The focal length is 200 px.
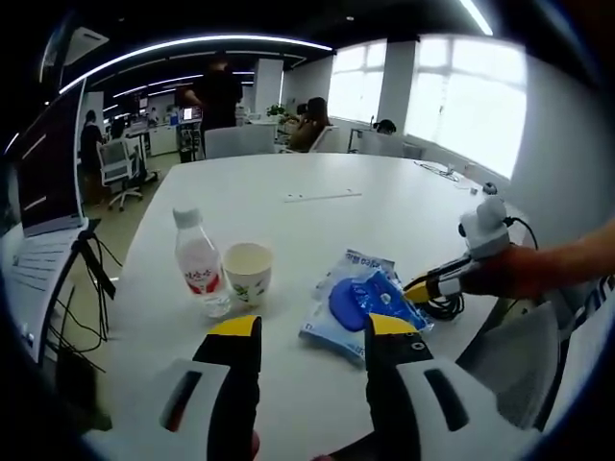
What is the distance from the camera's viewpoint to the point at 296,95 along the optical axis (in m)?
5.330

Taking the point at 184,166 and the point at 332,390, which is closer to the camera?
the point at 332,390

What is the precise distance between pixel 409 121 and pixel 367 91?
1.227 metres

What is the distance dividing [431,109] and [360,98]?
1.653 metres

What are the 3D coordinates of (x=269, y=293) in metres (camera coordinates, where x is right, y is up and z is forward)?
(-0.072, -0.107, 0.318)

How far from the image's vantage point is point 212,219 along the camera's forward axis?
18.93 inches

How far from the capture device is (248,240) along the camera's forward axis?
0.427 meters

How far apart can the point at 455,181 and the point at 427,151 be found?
1.370m

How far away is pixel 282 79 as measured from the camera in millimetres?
5011

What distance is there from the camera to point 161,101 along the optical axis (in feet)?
12.303

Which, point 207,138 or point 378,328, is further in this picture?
point 207,138

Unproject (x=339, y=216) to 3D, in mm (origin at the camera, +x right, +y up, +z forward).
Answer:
(72, 33, 557)

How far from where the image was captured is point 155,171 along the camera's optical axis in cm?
263.8

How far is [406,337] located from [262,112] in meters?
6.443

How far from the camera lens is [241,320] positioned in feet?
0.339

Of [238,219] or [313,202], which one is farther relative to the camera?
[313,202]

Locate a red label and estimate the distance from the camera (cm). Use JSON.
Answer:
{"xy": [199, 273], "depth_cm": 20.5}

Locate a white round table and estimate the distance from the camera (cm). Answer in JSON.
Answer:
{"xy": [317, 182], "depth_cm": 75.7}

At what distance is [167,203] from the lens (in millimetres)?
529

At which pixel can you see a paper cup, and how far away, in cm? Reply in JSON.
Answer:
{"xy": [247, 272], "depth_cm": 26.8}
